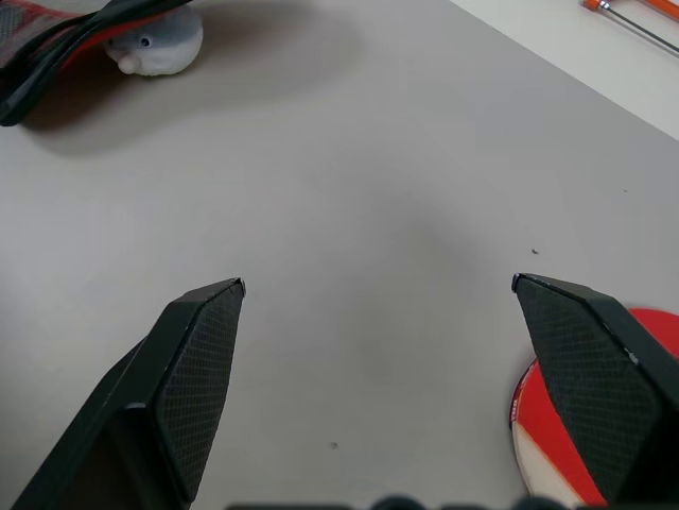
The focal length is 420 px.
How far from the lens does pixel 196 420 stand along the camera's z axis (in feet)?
0.24

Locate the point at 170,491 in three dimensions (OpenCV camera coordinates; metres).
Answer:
(-0.026, 0.038, 0.066)

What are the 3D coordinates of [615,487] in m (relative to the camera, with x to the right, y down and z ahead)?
(0.046, 0.038, 0.068)

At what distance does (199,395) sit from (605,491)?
71 millimetres

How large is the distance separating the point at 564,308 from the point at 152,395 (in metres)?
0.08

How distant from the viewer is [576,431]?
80 mm

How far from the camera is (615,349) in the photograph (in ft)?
0.22

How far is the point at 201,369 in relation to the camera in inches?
2.96

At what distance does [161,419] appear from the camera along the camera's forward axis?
61 mm

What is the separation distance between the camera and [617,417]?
0.07m

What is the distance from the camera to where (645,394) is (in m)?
0.06

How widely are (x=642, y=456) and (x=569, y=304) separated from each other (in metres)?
0.03

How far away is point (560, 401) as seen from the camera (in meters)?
0.09

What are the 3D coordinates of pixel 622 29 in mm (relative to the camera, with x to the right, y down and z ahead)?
(334, -260, 484)

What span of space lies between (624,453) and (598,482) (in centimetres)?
1.0

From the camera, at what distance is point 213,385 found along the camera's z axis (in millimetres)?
81
